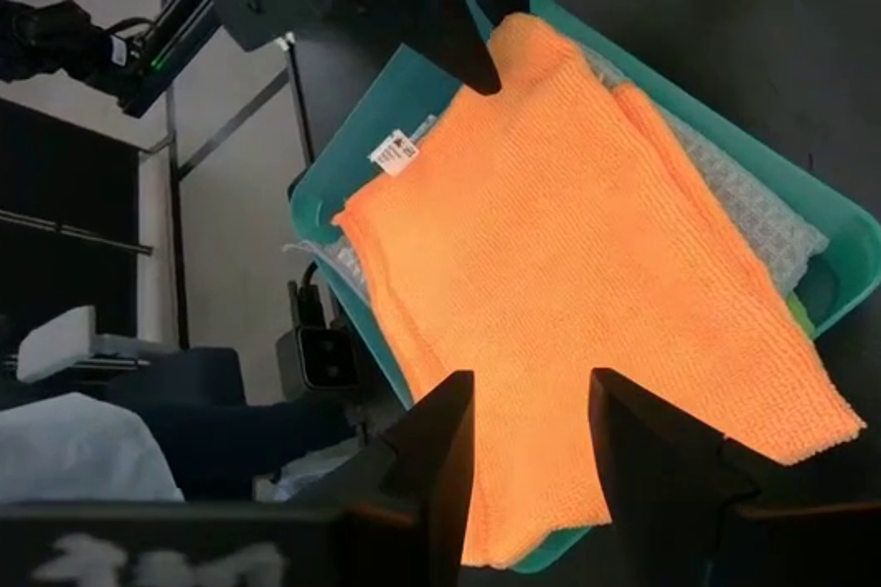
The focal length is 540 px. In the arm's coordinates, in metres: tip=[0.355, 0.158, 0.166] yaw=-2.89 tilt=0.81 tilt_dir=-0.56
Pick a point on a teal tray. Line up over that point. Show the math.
Teal tray: at (408, 96)
Going straight down, the gripper lands at: (672, 395)
Offset right in the image ≈ -0.147 m
Offset up in the image ≈ 0.176 m
Image right, in the arm's axes = (cos(yaw), sin(yaw)) = (cos(-2.89), sin(-2.89)) = (-0.969, -0.249)
Image up, in the arm's axes = (-sin(yaw), cos(yaw)) = (0.249, -0.969)
Move = offset right * image right + offset up * image up = -0.147 * (-0.969, -0.249) + 0.176 * (0.249, -0.969) = (0.186, -0.134) m
Goal = tip + move = (0.355, 0.158) + (0.186, -0.134) = (0.541, 0.024) m
Length of the move = sqrt(0.186^2 + (-0.134)^2) = 0.229 m
Lined up before the move (within 0.02 m)? 0.229 >= 0.02, so no
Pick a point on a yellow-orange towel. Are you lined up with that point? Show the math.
Yellow-orange towel: at (560, 261)
Going straight down, the gripper lands at: (672, 395)
Offset right in the image ≈ -0.043 m
Offset up in the image ≈ 0.055 m
Image right, in the arm's axes = (cos(yaw), sin(yaw)) = (cos(-2.89), sin(-2.89)) = (-0.969, -0.249)
Image up, in the arm's axes = (-sin(yaw), cos(yaw)) = (0.249, -0.969)
Move = offset right * image right + offset up * image up = -0.043 * (-0.969, -0.249) + 0.055 * (0.249, -0.969) = (0.055, -0.043) m
Goal = tip + move = (0.355, 0.158) + (0.055, -0.043) = (0.410, 0.115) m
Length of the move = sqrt(0.055^2 + (-0.043)^2) = 0.070 m
Lined up (within 0.02 m)? 0.070 >= 0.02, so no
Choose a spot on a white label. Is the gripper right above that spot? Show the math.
White label: at (395, 154)
Going straight down, the gripper lands at: (672, 395)
Offset right in the image ≈ -0.139 m
Offset up in the image ≈ 0.130 m
Image right, in the arm's axes = (cos(yaw), sin(yaw)) = (cos(-2.89), sin(-2.89)) = (-0.969, -0.249)
Image up, in the arm's axes = (-sin(yaw), cos(yaw)) = (0.249, -0.969)
Move = offset right * image right + offset up * image up = -0.139 * (-0.969, -0.249) + 0.130 * (0.249, -0.969) = (0.167, -0.091) m
Goal = tip + move = (0.355, 0.158) + (0.167, -0.091) = (0.522, 0.067) m
Length of the move = sqrt(0.167^2 + (-0.091)^2) = 0.190 m
Lined up (within 0.02 m)? 0.190 >= 0.02, so no
